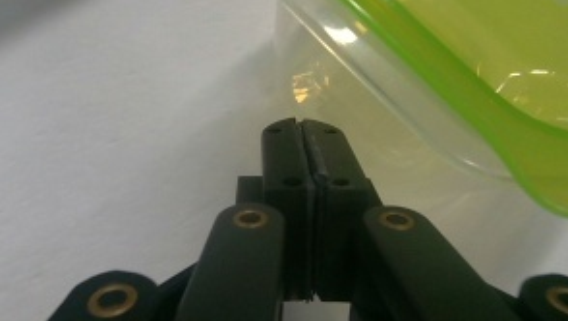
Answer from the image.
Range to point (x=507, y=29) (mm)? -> About 159 mm
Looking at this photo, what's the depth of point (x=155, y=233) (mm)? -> About 108 mm
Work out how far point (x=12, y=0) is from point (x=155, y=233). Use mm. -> About 82 mm
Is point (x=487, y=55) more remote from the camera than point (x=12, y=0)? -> Yes
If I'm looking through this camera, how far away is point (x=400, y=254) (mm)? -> About 66 mm
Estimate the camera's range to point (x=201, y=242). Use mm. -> About 109 mm
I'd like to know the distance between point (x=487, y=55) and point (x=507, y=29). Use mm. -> About 16 mm
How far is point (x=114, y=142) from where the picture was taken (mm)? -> About 114 mm
